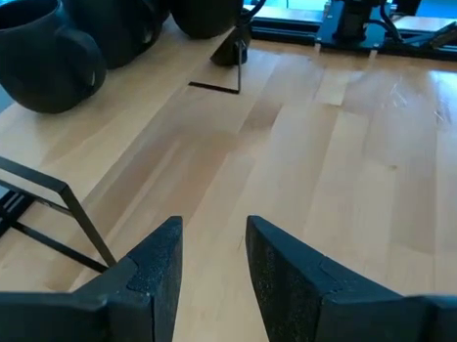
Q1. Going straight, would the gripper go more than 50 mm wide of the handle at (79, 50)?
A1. Yes

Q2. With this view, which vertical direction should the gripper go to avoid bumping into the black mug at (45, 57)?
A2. down

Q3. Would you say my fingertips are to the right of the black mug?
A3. Yes

